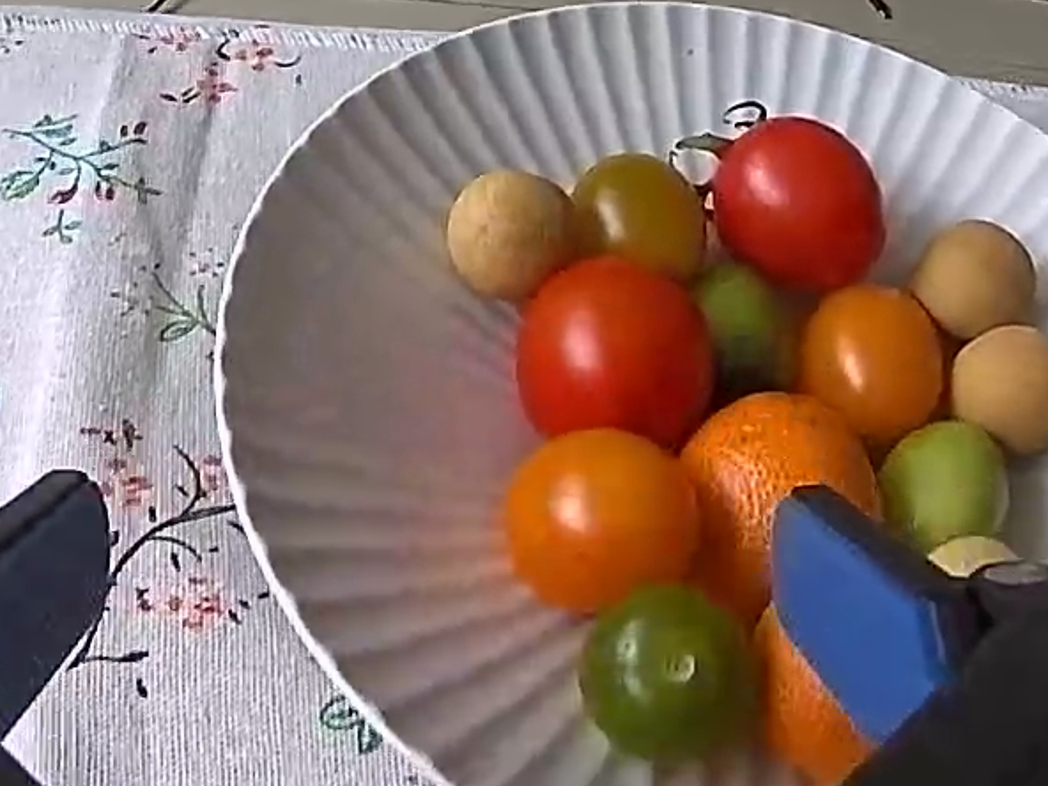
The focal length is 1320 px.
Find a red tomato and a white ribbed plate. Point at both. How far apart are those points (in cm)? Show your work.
Red tomato: at (613, 340), depth ~ 22.0 cm
White ribbed plate: at (367, 395), depth ~ 22.4 cm
Offset across the image ~ 4.3 cm
Depth offset = 22.4 - 22.0 = 0.4 cm
Total distance = sqrt(offset across the image**2 + depth offset**2) = sqrt(4.3**2 + 0.4**2) = 4.3 cm
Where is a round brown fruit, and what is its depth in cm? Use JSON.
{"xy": [1015, 388], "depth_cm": 23.3}
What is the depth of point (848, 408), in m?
0.24
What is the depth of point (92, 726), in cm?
19.8
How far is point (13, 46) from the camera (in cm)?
31.5
